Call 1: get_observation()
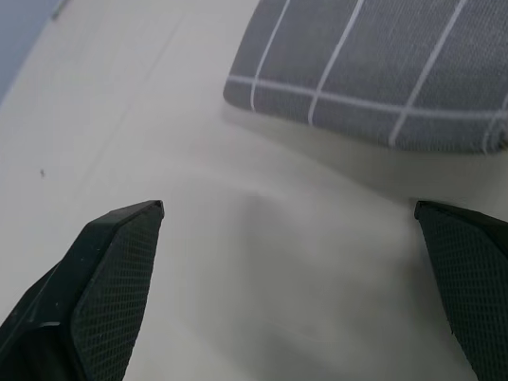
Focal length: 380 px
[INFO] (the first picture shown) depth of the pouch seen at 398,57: 9.3 cm.
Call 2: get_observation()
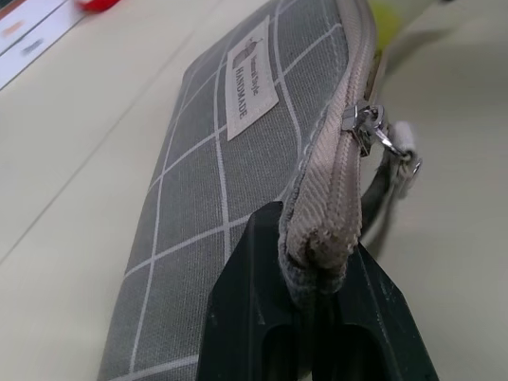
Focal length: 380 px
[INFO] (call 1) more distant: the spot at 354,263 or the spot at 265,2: The spot at 265,2.
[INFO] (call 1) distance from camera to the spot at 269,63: 13.8 cm.
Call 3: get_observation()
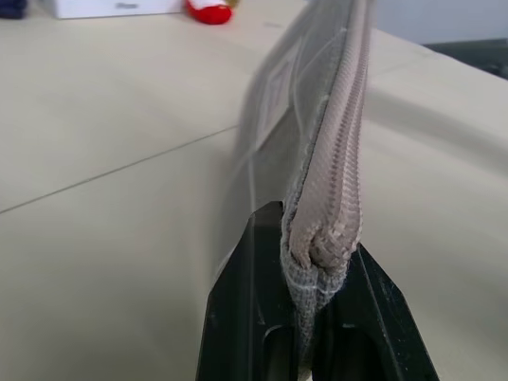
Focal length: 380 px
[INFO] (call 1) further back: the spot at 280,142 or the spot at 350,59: The spot at 280,142.
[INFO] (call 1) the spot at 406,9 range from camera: 9.4 cm.
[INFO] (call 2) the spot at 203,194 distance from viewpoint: 13.7 cm.
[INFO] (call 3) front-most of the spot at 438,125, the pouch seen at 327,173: The pouch seen at 327,173.
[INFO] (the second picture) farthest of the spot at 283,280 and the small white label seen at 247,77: The small white label seen at 247,77.
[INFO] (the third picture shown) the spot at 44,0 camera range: 46.8 cm.
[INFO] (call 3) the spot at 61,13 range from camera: 46.3 cm.
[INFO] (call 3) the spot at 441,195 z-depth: 29.8 cm.
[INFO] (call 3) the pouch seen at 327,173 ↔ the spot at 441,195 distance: 26.8 cm.
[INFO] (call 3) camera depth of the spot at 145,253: 20.4 cm.
